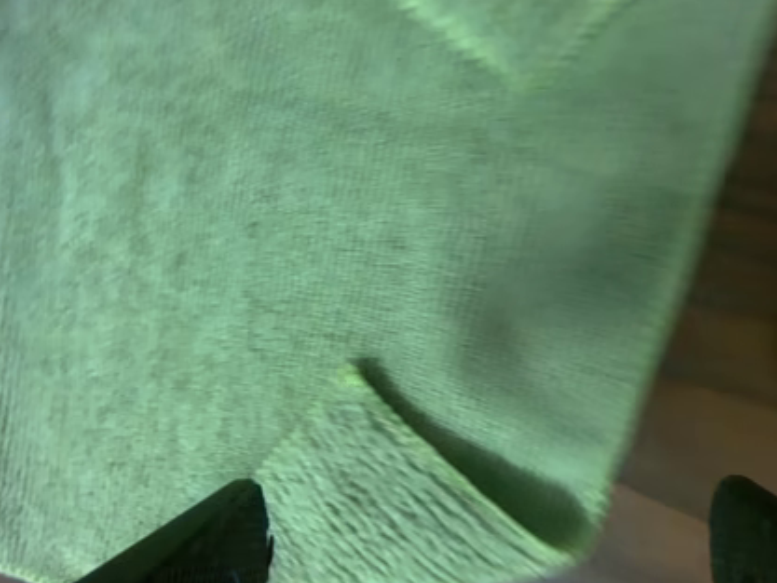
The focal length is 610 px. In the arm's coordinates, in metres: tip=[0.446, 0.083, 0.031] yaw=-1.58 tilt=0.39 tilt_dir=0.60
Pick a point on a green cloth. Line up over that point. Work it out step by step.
Green cloth: pixel (302, 200)
Going straight down, the gripper lands at: (524, 438)
Offset right in the image: about -0.052 m
Offset up in the image: about 0.054 m
Image right, in the arm's axes = (cos(yaw), sin(yaw)) = (cos(-1.58), sin(-1.58)) = (-0.009, -1.000)
Image up, in the arm's axes = (-sin(yaw), cos(yaw)) = (1.000, -0.009)
Move = offset right * image right + offset up * image up = -0.052 * (-0.009, -1.000) + 0.054 * (1.000, -0.009) = (0.054, 0.052) m
Goal = tip + move = (0.446, 0.083) + (0.054, 0.052) = (0.500, 0.135) m
Distance to move = sqrt(0.054^2 + 0.052^2) = 0.075 m
Lined up already (within 0.02 m)? 0.075 >= 0.02, so no
